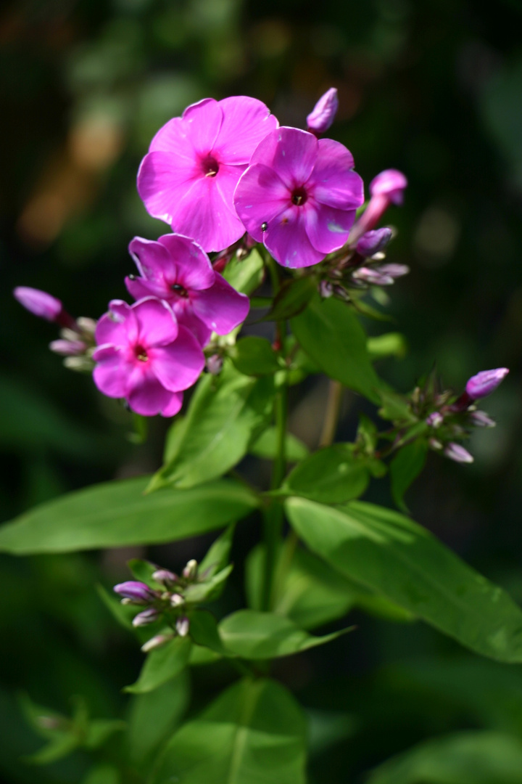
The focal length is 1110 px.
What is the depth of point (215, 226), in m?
0.187
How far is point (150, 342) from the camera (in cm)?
19.3
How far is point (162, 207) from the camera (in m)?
0.191
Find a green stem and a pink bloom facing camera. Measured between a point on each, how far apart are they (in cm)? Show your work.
Green stem: pixel (274, 503), depth ≈ 23.7 cm
Pink bloom facing camera: pixel (204, 168), depth ≈ 19.3 cm
Gap in the image plane ≈ 6.4 cm
Depth gap = 23.7 - 19.3 = 4.4 cm
Total distance = √(gap in the image plane² + depth gap²) = √(6.4² + 4.4²) = 7.8 cm
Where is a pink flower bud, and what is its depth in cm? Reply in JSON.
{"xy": [38, 303], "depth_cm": 23.4}
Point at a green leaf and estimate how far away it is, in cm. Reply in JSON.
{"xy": [266, 635], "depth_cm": 21.9}
